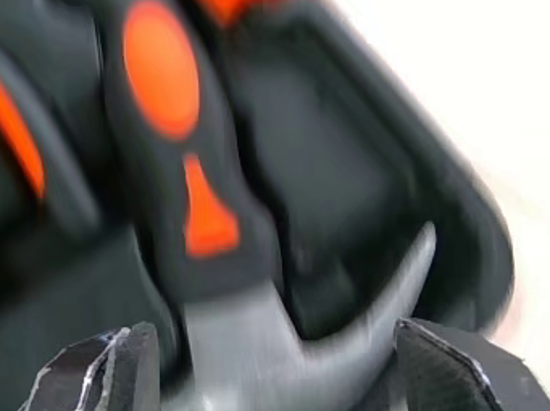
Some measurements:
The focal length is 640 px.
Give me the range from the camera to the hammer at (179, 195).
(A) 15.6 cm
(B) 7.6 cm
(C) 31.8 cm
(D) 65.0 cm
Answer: (A)
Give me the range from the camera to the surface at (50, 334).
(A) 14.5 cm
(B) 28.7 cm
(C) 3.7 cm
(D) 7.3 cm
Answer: (A)
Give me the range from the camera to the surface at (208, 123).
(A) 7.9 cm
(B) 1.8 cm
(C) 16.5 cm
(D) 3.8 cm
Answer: (C)
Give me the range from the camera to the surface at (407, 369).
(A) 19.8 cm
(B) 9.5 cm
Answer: (B)
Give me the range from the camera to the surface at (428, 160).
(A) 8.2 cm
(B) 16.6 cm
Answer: (B)
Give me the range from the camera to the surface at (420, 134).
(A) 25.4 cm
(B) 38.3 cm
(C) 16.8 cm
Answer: (C)
